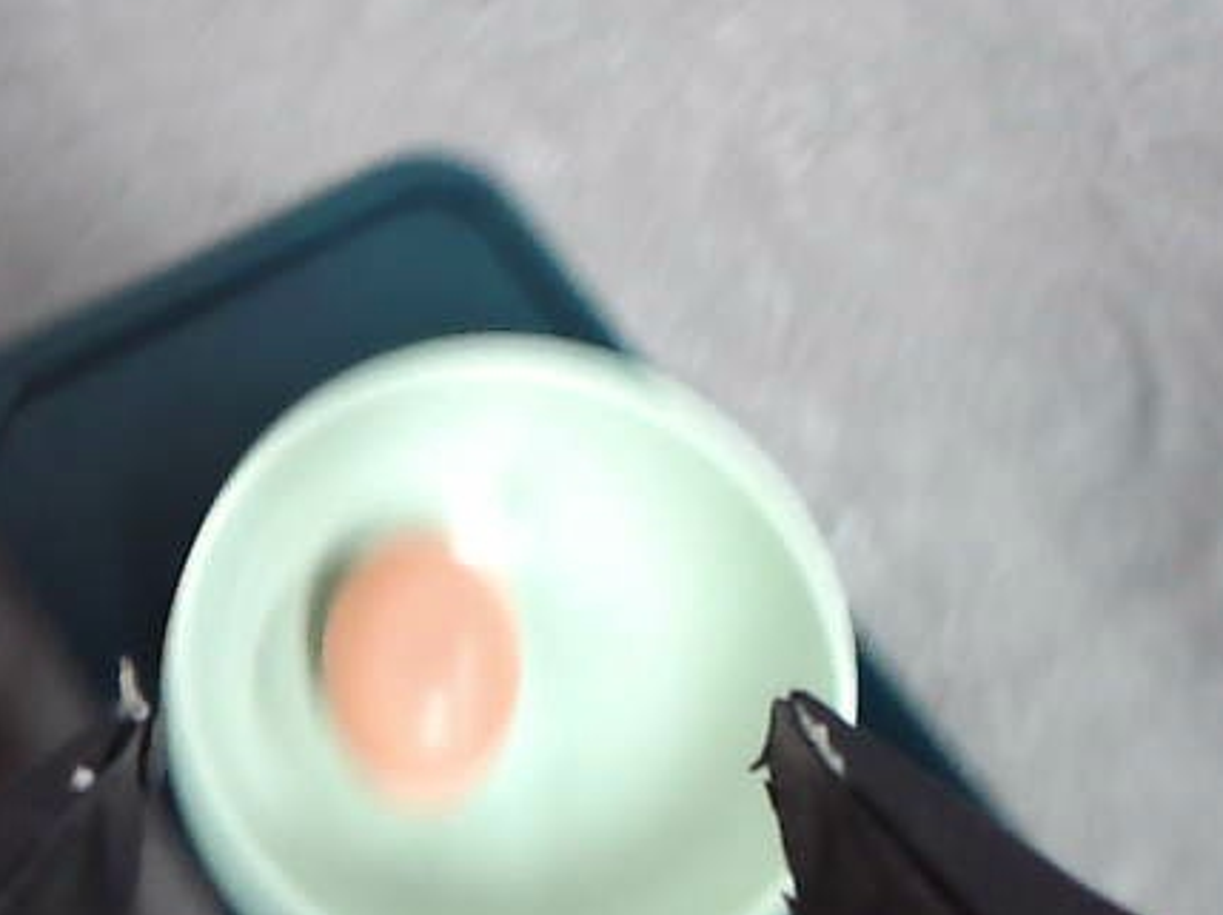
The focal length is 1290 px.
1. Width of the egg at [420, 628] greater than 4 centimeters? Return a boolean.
True
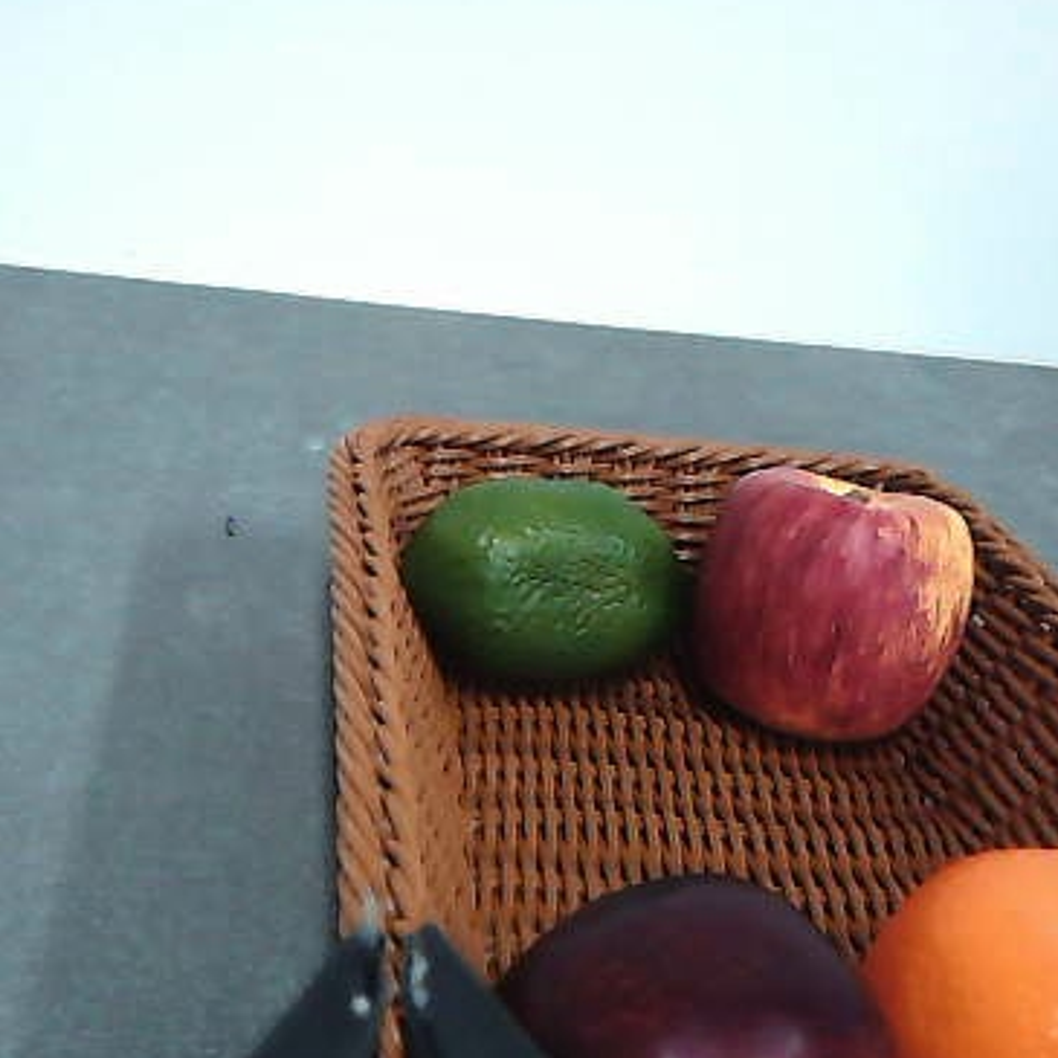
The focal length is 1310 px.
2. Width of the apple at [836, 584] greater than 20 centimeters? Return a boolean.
False
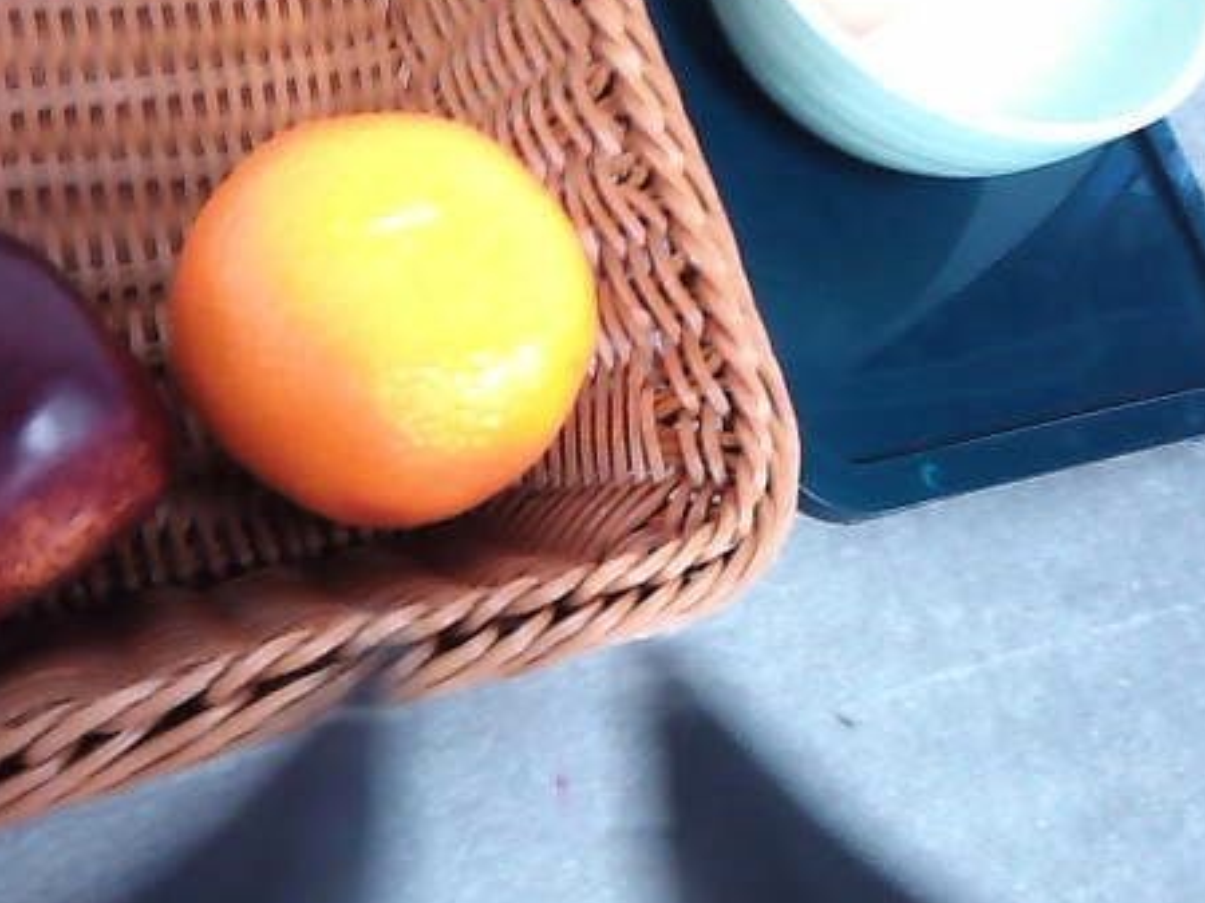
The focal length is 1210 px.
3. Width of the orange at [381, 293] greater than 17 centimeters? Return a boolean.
False
